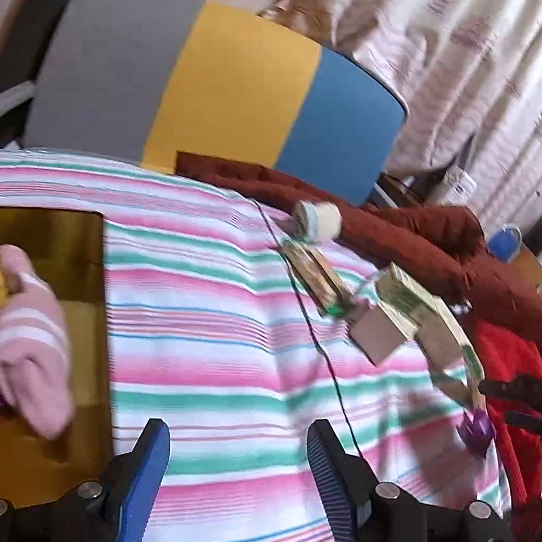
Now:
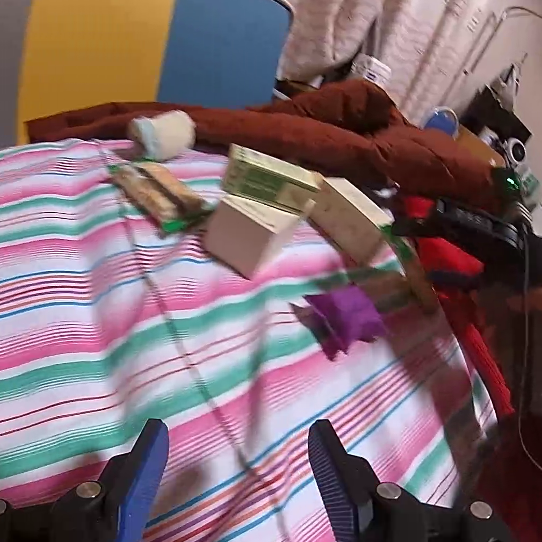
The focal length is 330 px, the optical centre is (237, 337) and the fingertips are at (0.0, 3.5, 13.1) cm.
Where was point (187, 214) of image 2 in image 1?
[342, 303]
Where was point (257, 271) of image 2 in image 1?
[383, 362]
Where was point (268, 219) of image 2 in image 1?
[404, 328]
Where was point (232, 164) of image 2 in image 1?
[392, 281]
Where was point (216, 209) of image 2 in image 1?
[369, 308]
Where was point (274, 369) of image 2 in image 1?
[392, 435]
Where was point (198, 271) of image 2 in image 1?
[349, 351]
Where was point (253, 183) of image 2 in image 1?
[400, 298]
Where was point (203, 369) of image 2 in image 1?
[353, 424]
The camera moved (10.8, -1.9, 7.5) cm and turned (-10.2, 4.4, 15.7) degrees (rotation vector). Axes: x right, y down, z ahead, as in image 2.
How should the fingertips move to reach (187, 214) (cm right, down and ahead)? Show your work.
Same point in image 1: (342, 303)
Lens distortion: too large to triangulate
Depth by eye ≈ 26.5 cm
Right of the camera ≈ -4.3 cm
Down from the camera ≈ -10.4 cm
Offset = (right, down, depth) − fingertips = (-4.3, -10.4, 26.5) − (0.0, 3.5, 13.1) = (-4.3, -13.9, 13.4) cm
Between the fingers? no
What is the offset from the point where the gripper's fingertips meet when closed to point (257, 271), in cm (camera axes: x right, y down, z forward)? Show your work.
Same point in image 1: (383, 362)
Lens distortion: too large to triangulate
Depth by eye ≈ 25.7 cm
Right of the camera = (x − centre x) × depth ÷ focal length = (257 − 237) × 25.7 ÷ 330 = 1.6 cm
Down from the camera = (y − centre y) × depth ÷ focal length = (271 − 337) × 25.7 ÷ 330 = -5.1 cm
Offset = (right, down, depth) − fingertips = (1.6, -5.1, 25.7) − (0.0, 3.5, 13.1) = (1.6, -8.6, 12.6) cm
Between the fingers? no
